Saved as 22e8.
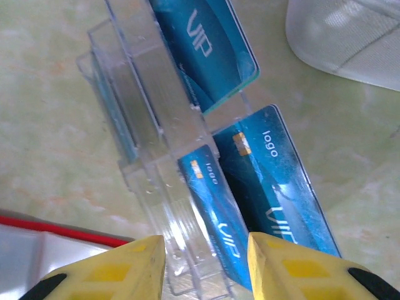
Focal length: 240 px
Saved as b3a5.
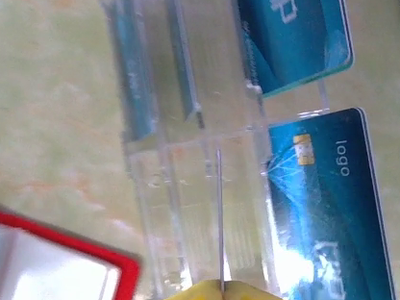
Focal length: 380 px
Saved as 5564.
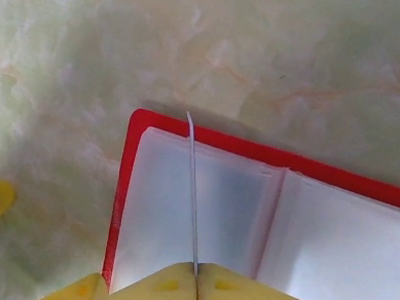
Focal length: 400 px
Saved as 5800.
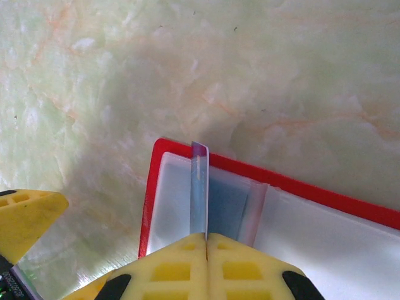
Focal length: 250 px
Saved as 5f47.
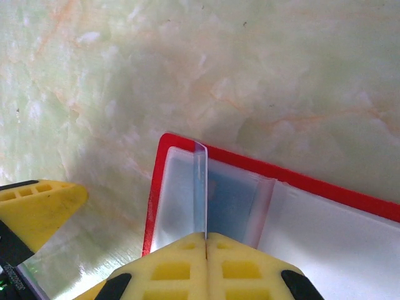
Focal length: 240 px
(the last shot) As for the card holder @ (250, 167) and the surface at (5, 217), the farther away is the surface at (5, 217).
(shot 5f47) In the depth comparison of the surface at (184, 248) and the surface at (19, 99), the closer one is the surface at (184, 248).
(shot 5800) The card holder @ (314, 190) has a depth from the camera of 105 mm.
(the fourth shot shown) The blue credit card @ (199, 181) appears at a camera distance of 128 mm.
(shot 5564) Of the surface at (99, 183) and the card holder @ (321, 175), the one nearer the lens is the card holder @ (321, 175).
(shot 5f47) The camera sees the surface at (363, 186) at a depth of 100 mm.
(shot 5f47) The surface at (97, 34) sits 183 mm from the camera.
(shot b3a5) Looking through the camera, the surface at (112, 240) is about 240 mm away.
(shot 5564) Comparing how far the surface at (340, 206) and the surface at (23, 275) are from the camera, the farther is the surface at (23, 275).
